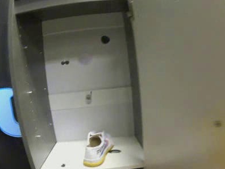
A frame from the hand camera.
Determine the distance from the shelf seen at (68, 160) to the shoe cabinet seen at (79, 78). approx 14.7 inches
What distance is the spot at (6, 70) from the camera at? Depth: 31.2 inches.
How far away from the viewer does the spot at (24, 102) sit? Looks like 19.1 inches.
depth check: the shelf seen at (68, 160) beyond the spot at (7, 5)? no
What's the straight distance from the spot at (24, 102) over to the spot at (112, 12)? It comes to 20.3 inches.
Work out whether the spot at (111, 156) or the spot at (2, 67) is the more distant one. The spot at (2, 67) is further away.
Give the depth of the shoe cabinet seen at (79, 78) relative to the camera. Its depth is about 29.5 inches.
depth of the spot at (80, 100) The camera is 29.7 inches from the spot at (80, 100).
